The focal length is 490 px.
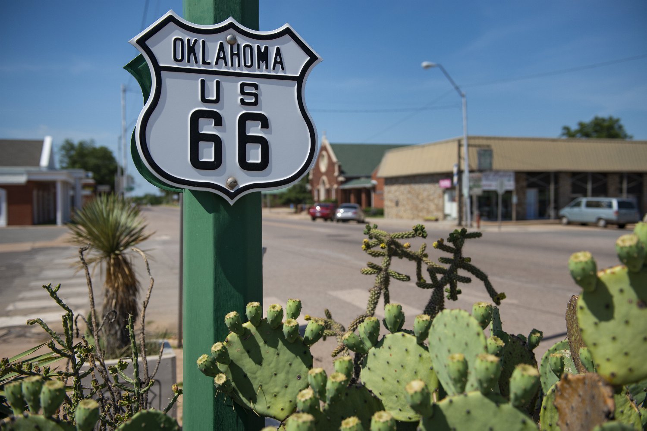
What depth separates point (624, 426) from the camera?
3.46 feet

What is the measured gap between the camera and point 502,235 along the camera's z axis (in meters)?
22.6

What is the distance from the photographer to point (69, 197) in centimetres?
4047

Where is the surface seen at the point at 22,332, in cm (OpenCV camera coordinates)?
(-415, 161, 675)

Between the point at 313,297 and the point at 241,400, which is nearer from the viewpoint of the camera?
the point at 241,400

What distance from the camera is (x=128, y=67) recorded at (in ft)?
6.66

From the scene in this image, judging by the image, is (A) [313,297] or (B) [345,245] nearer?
(A) [313,297]

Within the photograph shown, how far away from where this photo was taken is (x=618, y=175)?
36.5m

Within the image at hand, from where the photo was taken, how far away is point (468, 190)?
28.3 meters

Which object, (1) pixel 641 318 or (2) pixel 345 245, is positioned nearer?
(1) pixel 641 318

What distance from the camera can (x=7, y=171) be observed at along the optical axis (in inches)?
1281

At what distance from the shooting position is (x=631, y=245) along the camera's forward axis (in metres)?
1.17

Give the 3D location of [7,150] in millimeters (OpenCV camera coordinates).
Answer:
(-26043, -5386, 40406)

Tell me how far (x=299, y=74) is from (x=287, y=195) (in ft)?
200

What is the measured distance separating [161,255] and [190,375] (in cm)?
1441

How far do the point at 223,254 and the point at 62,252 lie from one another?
17739 millimetres

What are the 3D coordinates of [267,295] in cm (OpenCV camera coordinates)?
(-101, 146, 891)

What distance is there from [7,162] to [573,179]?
43539mm

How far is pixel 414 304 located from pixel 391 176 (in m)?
33.7

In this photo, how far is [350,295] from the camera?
29.3 ft

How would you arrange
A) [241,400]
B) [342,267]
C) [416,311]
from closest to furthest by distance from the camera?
[241,400]
[416,311]
[342,267]

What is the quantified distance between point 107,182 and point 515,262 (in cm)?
7795

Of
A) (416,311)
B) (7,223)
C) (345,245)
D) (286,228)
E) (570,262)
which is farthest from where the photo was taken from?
(7,223)
